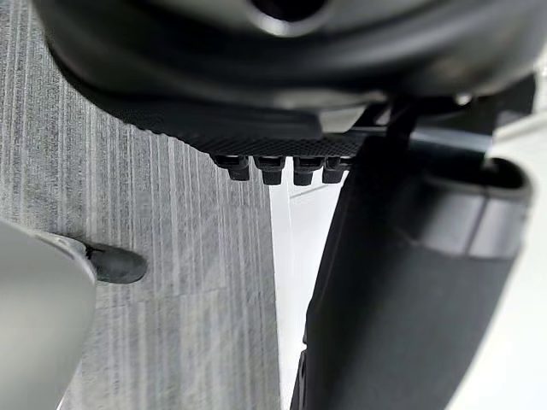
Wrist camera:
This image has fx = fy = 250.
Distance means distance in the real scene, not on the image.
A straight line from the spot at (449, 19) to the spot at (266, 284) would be 740 millimetres long.
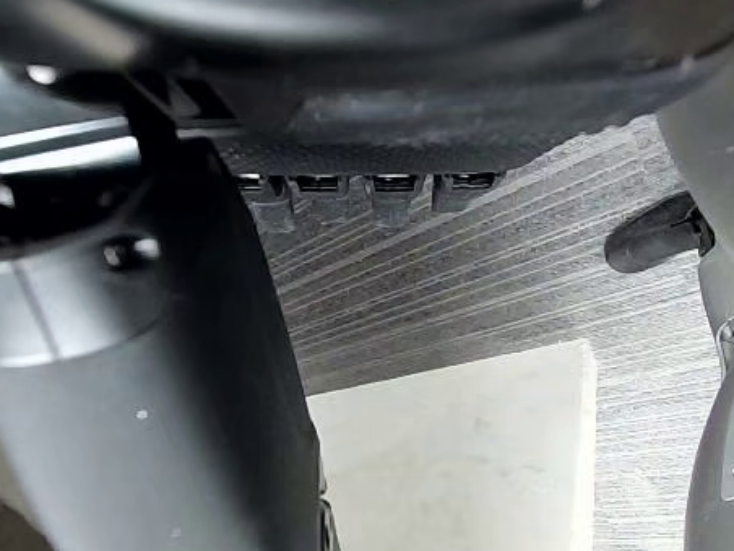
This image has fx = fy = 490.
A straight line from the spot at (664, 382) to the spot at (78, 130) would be 835 millimetres long.
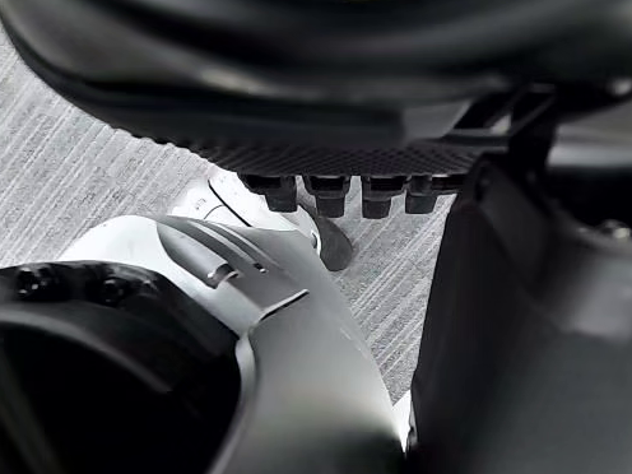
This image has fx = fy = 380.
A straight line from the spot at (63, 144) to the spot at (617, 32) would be 732 millimetres long.
